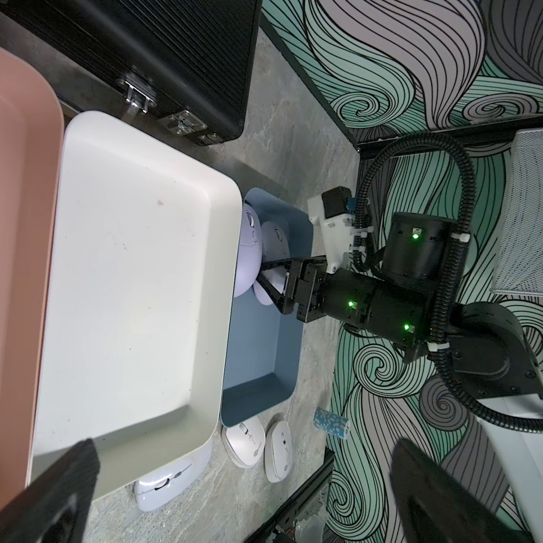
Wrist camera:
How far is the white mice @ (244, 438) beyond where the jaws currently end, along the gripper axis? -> roughly 216 millimeters
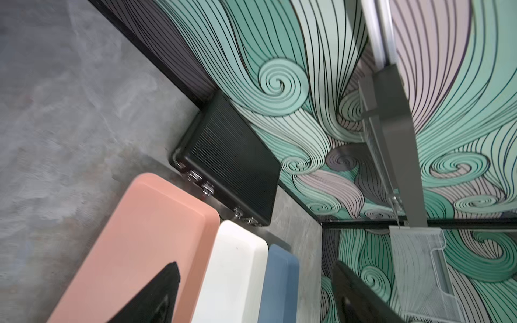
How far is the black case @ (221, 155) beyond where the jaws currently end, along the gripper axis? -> roughly 309 millimeters
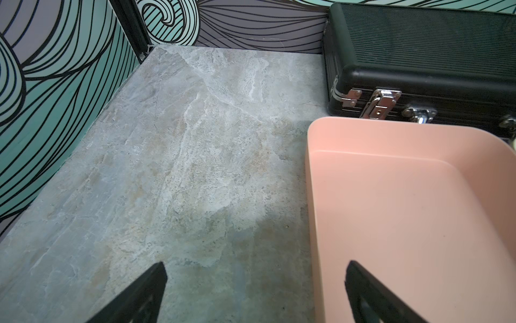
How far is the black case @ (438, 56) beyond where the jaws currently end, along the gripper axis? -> roughly 177 millimeters
